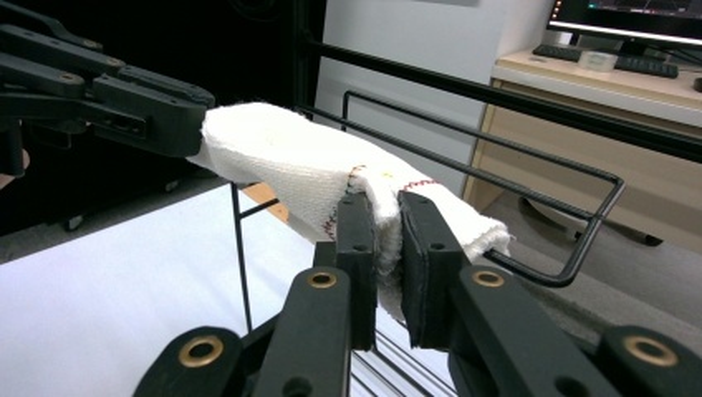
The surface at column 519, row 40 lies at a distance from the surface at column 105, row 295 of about 1.42 meters.
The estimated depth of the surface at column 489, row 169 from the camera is 1.44 meters.
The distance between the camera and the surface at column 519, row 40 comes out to 1.28 meters.
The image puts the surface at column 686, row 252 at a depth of 1.56 meters.
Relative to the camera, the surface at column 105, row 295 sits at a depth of 0.42 meters.
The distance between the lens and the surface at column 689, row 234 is 1.05 meters.
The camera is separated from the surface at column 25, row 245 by 1.36 meters.
